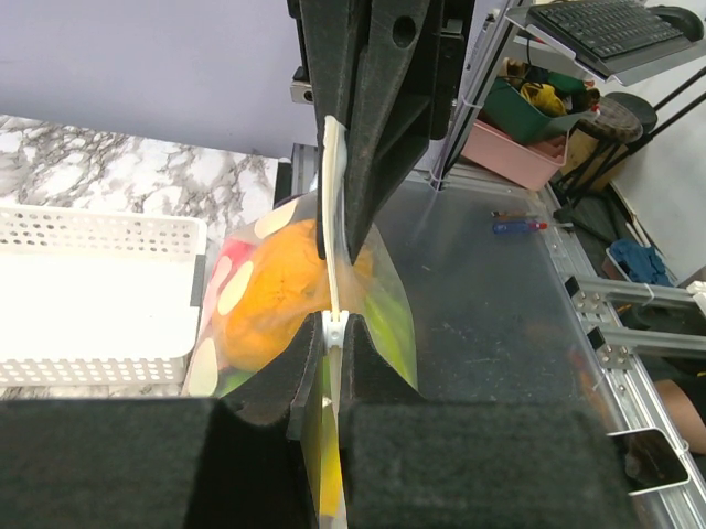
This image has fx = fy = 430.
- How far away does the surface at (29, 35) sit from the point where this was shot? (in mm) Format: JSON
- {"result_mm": 674}
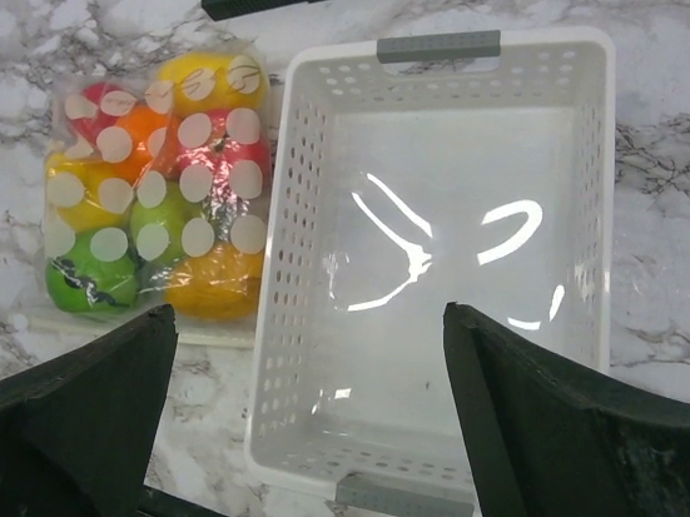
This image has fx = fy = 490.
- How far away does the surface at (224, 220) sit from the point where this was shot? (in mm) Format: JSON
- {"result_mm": 369}
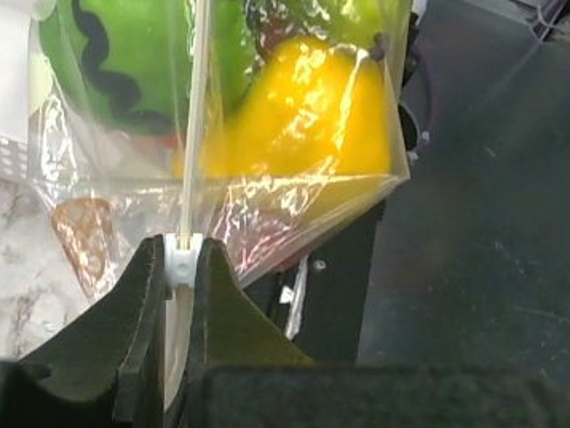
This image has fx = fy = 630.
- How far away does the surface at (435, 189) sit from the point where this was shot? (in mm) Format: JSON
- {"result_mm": 656}
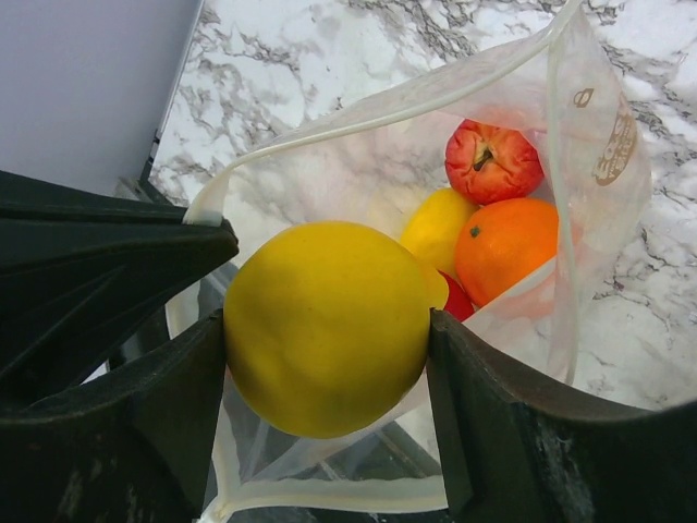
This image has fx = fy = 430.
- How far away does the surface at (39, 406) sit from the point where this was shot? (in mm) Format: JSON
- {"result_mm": 70}
